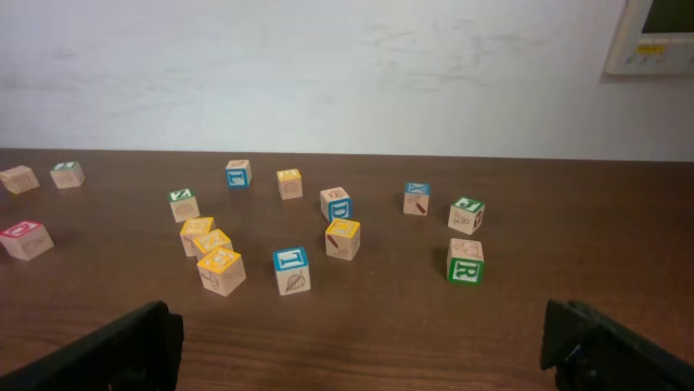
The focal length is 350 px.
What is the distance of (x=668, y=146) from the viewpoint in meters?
0.57

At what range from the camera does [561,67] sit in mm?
532

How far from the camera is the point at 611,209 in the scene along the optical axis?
1.502 feet

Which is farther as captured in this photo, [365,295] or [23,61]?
[23,61]

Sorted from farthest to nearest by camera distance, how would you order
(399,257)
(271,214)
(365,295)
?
(271,214)
(399,257)
(365,295)

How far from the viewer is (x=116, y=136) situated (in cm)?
66.1

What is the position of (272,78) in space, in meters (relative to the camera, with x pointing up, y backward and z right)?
(0.191, -0.583, -0.118)

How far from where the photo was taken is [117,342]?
7.0 centimetres

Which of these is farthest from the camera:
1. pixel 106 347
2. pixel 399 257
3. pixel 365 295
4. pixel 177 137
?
pixel 177 137

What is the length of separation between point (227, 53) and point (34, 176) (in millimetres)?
354

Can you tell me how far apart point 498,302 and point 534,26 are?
0.41 metres

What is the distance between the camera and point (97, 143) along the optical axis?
26.48 inches

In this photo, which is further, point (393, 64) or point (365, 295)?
point (393, 64)

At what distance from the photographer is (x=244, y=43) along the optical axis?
560mm

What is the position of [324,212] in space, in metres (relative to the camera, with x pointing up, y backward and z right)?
(-0.023, -0.452, -0.024)

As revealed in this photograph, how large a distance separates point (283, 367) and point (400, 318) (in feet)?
0.35

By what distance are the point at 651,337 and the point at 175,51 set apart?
69.7cm

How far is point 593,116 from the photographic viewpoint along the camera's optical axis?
562mm

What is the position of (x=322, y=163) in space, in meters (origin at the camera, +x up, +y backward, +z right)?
(0.052, -0.600, -0.036)

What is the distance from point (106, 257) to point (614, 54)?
725 mm

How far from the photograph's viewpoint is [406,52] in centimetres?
54.4

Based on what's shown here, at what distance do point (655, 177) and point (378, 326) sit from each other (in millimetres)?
520
